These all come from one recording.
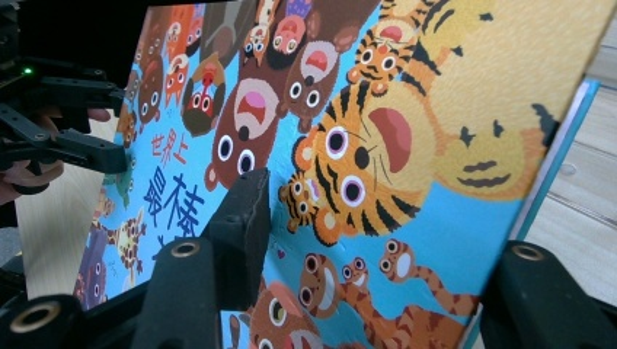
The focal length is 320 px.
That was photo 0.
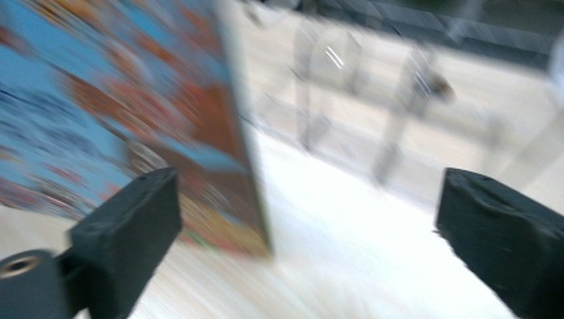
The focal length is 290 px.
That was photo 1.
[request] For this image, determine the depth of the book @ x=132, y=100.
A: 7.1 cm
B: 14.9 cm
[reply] B
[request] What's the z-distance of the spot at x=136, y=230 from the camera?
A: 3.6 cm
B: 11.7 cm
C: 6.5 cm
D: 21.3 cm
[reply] C
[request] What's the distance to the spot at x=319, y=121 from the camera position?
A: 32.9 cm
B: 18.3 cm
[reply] A
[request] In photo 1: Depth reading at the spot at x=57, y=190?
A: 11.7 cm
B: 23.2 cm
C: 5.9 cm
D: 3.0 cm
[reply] B
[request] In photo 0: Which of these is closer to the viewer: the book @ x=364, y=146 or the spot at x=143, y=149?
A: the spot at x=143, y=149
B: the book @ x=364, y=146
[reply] B
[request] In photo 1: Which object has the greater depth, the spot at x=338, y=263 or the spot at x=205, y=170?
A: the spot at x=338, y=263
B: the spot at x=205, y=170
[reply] A
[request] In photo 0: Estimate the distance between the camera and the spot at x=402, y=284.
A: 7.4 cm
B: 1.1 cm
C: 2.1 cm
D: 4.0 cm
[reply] A
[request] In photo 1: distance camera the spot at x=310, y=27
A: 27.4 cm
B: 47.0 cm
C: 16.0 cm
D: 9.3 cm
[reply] B
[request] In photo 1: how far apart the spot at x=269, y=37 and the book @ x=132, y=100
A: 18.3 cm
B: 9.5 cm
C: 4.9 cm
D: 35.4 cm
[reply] D
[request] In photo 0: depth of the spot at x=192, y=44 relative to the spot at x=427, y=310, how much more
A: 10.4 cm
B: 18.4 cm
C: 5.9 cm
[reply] A
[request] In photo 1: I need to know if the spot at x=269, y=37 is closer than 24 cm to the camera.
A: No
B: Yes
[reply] A
